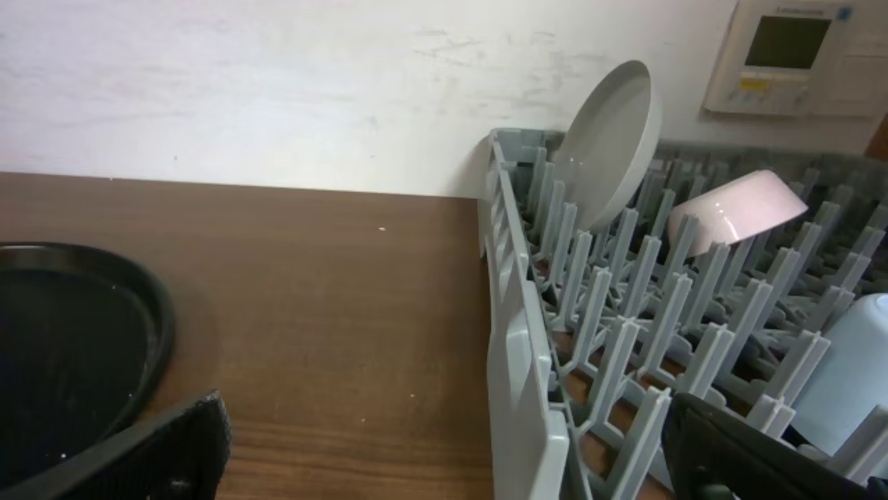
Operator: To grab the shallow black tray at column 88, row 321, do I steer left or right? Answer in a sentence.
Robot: Relative to my fingers, the shallow black tray is on my left.
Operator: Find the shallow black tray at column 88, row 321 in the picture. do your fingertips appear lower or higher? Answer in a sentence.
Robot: In the picture, the fingertips appear lower than the shallow black tray at column 88, row 321.
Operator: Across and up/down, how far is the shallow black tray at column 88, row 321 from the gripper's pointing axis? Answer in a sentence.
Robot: Aligning the claw with the shallow black tray at column 88, row 321 in the gripper's own frame takes 11.2 inches to the left and 5.2 inches down.
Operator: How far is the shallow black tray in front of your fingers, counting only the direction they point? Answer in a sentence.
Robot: The gripper's remaining advance to be level with the shallow black tray is 9.0 inches.
